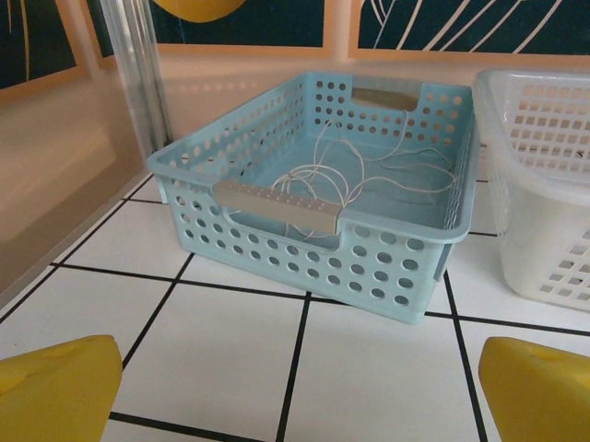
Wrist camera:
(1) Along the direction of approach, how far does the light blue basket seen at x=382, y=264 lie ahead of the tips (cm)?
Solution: Around 11.0 centimetres to go.
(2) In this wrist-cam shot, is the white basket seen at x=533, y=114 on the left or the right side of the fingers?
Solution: Right, that's it.
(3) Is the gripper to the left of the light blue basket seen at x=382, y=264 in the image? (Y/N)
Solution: Y
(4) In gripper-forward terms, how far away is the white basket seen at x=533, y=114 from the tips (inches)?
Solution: Approximately 12.3 inches.
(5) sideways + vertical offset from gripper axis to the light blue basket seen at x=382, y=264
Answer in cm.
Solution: Move 4.9 centimetres right and 4.3 centimetres down.
